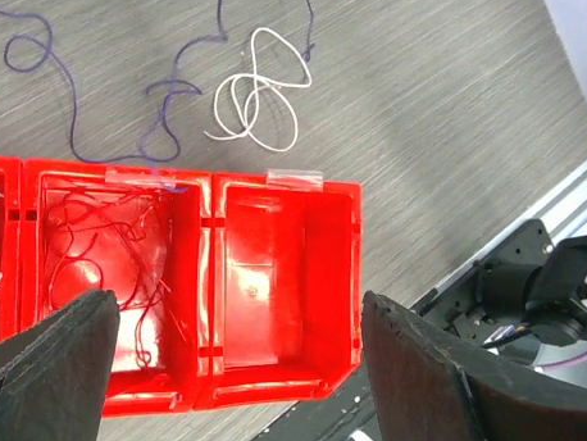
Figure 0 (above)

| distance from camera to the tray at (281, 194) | 39.3 cm |
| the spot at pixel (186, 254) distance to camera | 35.9 cm |
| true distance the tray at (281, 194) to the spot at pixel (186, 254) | 8.8 cm |
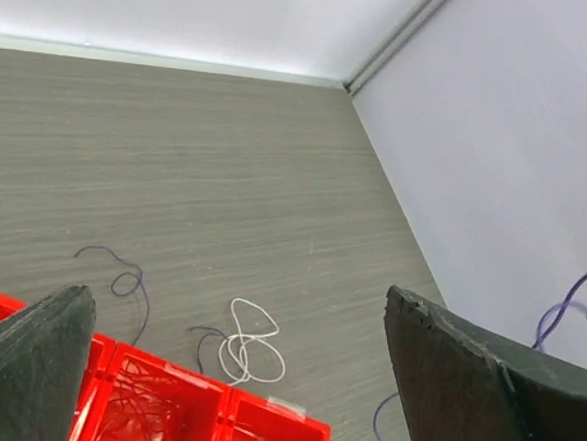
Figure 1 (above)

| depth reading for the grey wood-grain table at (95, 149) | 61.4 cm |
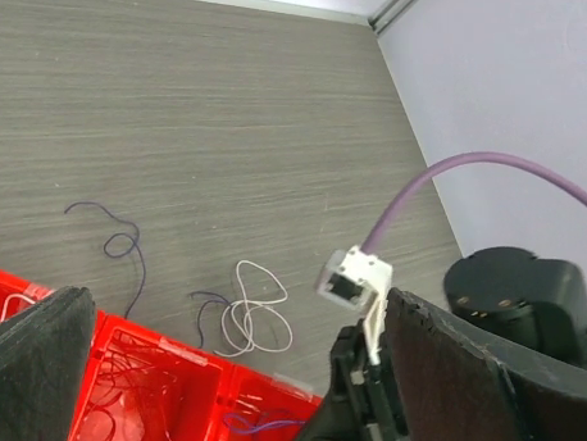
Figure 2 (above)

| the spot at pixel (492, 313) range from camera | 27.6 cm |
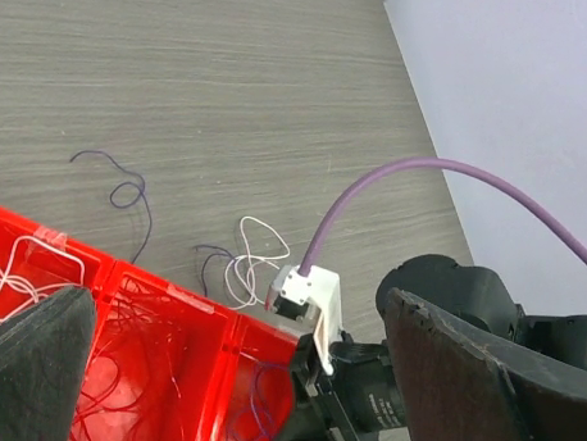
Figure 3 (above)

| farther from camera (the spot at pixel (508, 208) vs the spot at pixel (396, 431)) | the spot at pixel (508, 208) |
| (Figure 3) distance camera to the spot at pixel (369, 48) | 82.7 cm |
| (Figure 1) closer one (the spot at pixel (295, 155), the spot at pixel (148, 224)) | the spot at pixel (148, 224) |
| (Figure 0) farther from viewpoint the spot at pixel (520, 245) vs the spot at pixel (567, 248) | the spot at pixel (520, 245) |
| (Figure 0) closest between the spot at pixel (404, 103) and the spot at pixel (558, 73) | the spot at pixel (404, 103) |
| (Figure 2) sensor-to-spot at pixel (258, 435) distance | 50.4 cm |
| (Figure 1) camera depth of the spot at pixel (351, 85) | 102.9 cm |
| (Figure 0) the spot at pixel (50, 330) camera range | 10.3 cm |
